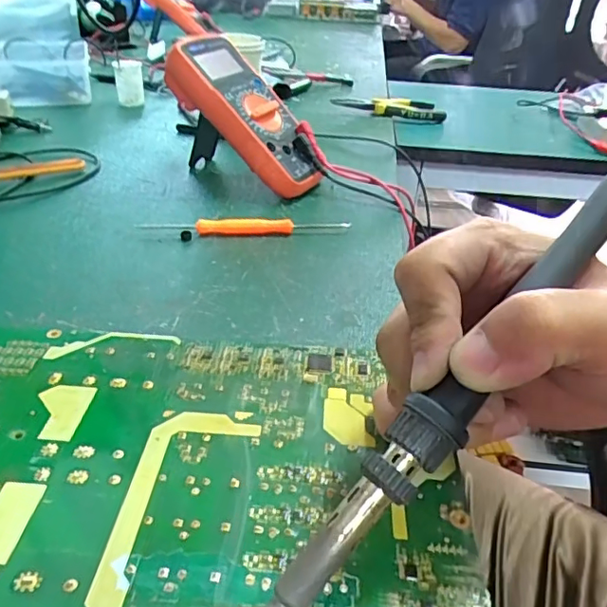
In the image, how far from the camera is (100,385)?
0.260m

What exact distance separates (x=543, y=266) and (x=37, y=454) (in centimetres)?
20.8

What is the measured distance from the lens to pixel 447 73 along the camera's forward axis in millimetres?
1666

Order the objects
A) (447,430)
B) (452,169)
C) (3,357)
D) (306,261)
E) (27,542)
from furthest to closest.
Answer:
1. (452,169)
2. (306,261)
3. (3,357)
4. (27,542)
5. (447,430)

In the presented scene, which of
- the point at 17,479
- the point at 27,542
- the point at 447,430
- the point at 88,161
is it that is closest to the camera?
the point at 447,430

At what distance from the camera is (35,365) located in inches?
10.62

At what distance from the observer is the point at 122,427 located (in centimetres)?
23.9

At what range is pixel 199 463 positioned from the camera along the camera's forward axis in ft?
0.738

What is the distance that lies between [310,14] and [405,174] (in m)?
1.019

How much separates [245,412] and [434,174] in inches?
21.43

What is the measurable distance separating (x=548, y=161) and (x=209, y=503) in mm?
639

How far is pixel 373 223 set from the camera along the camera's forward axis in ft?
1.621

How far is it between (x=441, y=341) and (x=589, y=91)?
83.7 cm

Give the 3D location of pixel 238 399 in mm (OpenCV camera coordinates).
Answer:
(-30, 44, 255)

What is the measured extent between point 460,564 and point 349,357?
0.372 feet

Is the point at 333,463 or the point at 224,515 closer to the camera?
the point at 224,515

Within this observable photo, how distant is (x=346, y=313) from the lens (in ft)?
1.229

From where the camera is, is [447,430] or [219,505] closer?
[447,430]

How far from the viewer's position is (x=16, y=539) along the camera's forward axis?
7.64 inches

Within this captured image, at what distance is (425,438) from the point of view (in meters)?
0.173

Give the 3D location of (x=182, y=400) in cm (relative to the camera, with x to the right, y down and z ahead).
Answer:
(-5.5, 4.4, 25.3)

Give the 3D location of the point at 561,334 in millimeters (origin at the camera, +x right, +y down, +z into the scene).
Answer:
(75, 9, 162)

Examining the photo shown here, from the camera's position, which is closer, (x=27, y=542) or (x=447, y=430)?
(x=447, y=430)
